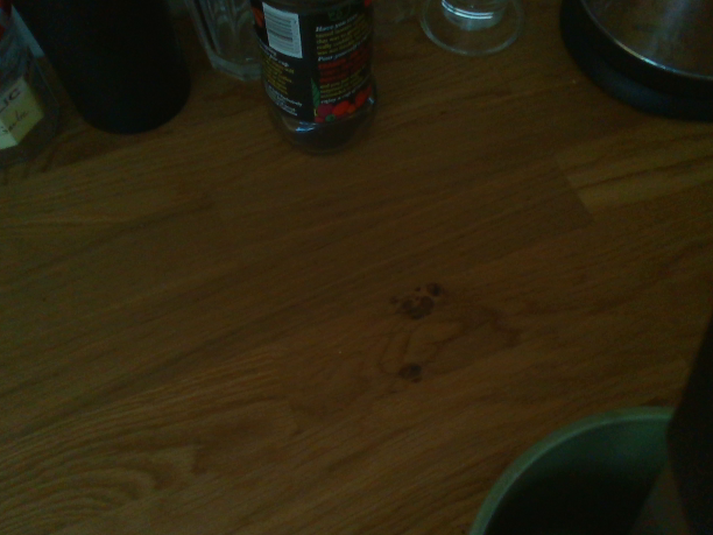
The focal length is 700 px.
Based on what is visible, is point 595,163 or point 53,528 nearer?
point 53,528

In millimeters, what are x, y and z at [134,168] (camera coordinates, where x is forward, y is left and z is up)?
(449, 141, 63)

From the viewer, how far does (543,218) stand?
43.6 centimetres

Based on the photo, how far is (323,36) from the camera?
37.8 cm

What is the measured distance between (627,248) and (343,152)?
0.186m

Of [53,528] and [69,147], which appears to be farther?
[69,147]

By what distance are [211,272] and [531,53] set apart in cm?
27.4

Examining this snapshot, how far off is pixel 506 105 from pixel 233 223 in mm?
200

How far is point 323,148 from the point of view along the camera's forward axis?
0.453 m

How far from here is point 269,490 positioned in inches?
14.14

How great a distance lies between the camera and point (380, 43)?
0.505m

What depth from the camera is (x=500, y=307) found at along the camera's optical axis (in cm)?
40.8

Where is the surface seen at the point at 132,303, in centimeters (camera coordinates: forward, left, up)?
(40.6, 12.8, -2.1)

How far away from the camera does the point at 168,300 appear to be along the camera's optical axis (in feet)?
1.336

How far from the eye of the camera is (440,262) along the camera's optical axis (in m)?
0.421

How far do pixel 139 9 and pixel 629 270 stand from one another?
1.054 ft

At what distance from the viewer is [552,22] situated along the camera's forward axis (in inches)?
20.34

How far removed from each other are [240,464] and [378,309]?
0.113m

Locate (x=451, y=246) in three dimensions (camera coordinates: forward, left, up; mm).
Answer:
(426, -57, 13)

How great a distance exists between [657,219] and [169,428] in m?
0.312
